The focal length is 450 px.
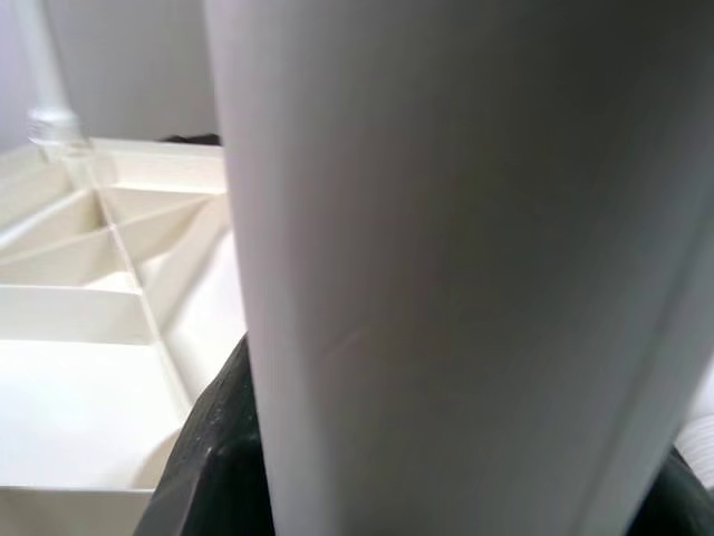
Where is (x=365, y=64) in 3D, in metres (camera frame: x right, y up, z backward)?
(0.001, 0.019, -0.044)

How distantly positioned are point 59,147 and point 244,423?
48.4 centimetres

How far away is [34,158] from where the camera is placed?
421mm

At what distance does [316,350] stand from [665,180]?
4.3cm

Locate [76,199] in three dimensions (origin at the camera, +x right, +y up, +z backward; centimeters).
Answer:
(-23.3, 5.3, -37.4)

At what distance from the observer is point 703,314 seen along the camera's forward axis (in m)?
0.057

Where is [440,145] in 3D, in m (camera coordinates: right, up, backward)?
(0.008, 0.012, -0.045)

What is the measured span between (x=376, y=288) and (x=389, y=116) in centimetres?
1.9

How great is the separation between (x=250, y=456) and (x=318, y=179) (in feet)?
0.126

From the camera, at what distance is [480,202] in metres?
0.047

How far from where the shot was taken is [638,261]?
0.049 meters

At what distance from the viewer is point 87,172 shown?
41.3cm

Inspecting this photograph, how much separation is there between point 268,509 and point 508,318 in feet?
0.141

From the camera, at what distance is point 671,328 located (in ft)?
0.180

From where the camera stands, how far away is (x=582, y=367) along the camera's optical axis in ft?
0.177

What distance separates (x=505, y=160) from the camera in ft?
0.148

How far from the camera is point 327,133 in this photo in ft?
0.154

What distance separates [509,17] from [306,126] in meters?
0.022
